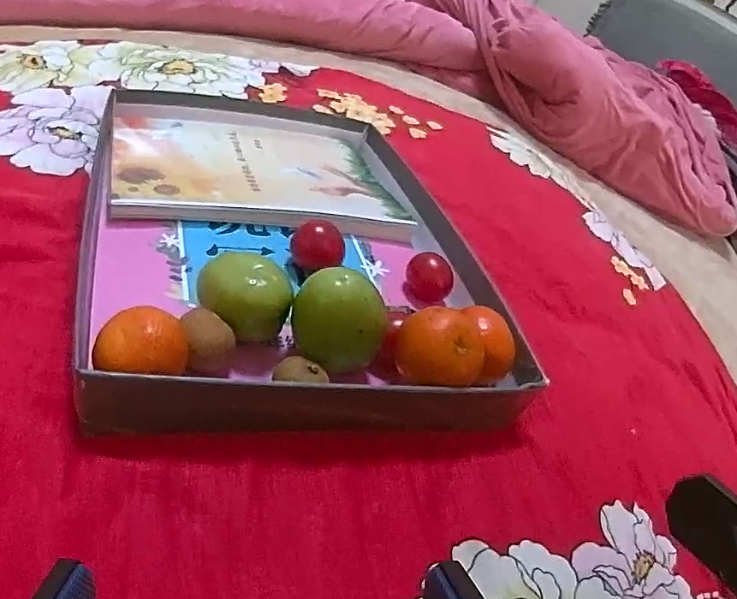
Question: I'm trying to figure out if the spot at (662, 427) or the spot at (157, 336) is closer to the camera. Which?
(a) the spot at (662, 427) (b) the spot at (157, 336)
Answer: (b) the spot at (157, 336)

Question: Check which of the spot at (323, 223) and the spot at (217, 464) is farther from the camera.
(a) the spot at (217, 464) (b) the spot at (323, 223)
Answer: (b) the spot at (323, 223)

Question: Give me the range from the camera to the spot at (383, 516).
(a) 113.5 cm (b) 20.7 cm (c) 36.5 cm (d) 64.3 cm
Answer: (b) 20.7 cm

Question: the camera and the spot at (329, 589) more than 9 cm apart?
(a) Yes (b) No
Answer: (a) Yes

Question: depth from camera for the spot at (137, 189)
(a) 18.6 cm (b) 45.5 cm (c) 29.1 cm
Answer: (c) 29.1 cm

